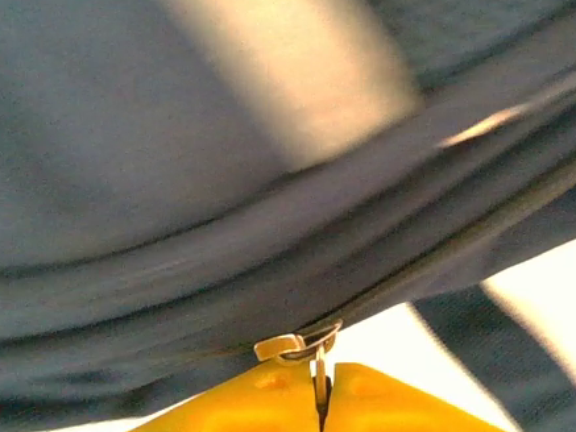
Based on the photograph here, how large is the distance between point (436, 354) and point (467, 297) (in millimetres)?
20

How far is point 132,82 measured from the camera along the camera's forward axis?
0.076 m

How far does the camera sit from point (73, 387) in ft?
0.362

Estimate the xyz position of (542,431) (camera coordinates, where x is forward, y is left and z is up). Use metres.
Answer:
(0.157, -0.078, -0.066)

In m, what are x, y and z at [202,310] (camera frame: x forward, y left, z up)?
(0.094, 0.015, -0.017)

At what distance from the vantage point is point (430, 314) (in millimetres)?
145

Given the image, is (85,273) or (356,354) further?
(356,354)

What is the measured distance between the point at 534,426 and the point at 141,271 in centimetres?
13.2

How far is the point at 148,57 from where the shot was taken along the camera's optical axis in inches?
2.97

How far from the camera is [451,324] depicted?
147 millimetres

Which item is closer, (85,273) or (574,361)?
(85,273)

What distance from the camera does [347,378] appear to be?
83 millimetres

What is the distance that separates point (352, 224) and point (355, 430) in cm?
3.4

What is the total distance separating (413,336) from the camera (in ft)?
0.484

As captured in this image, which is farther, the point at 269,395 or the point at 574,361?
the point at 574,361

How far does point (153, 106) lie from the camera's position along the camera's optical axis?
7.7cm
